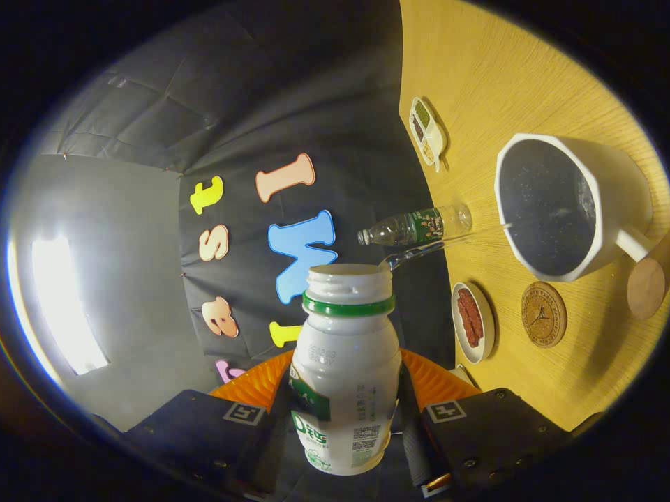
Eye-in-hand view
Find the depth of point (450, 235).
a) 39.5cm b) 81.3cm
a
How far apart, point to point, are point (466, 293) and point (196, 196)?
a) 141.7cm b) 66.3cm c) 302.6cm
a
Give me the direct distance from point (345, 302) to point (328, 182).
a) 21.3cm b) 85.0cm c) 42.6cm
b
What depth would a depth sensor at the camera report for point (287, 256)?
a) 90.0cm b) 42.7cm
a
